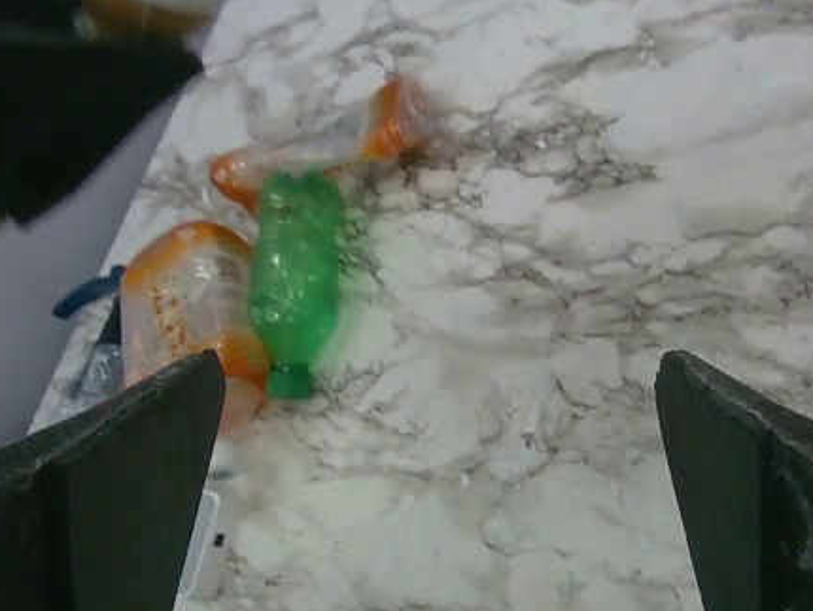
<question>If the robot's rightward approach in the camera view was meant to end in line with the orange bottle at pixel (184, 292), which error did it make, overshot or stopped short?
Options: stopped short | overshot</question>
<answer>overshot</answer>
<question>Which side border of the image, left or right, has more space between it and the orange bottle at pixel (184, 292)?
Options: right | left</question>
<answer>right</answer>
